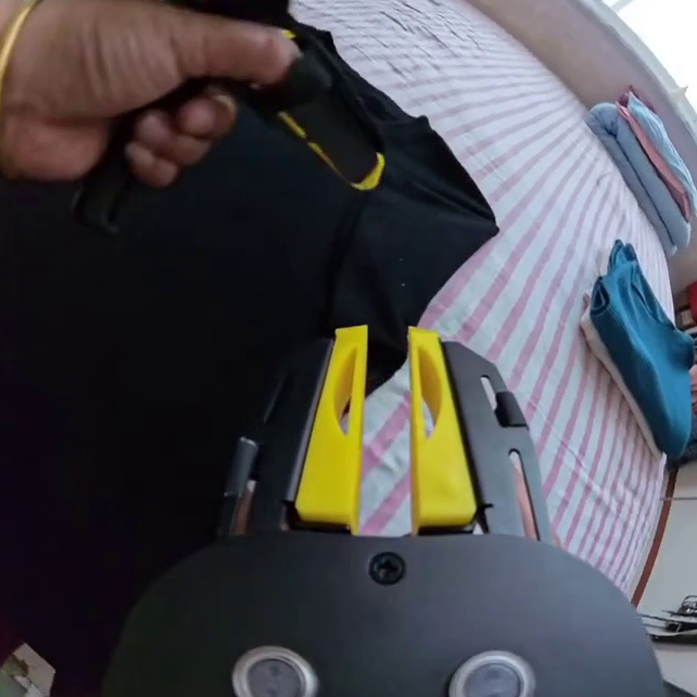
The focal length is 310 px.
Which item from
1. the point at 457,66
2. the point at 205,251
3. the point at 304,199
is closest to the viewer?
the point at 205,251

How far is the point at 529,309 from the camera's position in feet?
1.34

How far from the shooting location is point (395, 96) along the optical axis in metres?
0.44

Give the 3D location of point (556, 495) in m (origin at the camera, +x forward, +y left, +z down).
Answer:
(0.336, -0.285, 0.214)

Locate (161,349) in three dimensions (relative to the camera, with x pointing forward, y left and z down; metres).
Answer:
(0.237, 0.161, 0.002)

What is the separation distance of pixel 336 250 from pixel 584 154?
107.2 centimetres

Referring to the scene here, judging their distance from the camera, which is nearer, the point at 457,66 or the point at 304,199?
the point at 304,199

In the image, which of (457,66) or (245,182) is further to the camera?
(457,66)

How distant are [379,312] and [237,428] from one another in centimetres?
17.0

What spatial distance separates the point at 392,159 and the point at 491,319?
26.3 centimetres

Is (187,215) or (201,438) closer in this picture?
(201,438)

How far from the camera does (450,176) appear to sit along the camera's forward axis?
1.320 ft

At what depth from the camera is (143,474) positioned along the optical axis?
209 millimetres

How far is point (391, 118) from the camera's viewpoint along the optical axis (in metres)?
0.40

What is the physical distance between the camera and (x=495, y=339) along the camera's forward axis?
1.210ft

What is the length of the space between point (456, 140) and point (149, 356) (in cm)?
58.3

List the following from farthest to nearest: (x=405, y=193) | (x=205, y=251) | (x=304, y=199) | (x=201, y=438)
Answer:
(x=405, y=193)
(x=304, y=199)
(x=205, y=251)
(x=201, y=438)

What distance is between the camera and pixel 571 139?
706mm

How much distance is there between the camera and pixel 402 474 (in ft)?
0.94

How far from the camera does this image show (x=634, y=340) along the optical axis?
39.6 cm

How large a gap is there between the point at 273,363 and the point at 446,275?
22.6 centimetres

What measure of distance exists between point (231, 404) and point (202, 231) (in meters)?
0.17

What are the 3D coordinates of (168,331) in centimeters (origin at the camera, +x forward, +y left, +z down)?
(24.2, 15.7, -1.3)
